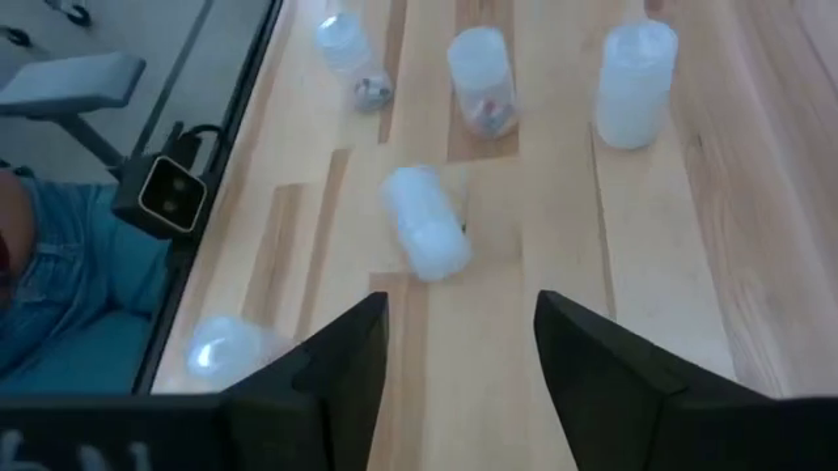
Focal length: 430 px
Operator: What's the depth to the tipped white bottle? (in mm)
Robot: 222 mm
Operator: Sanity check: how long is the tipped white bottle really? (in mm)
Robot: 67 mm
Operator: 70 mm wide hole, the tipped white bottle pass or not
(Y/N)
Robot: Y
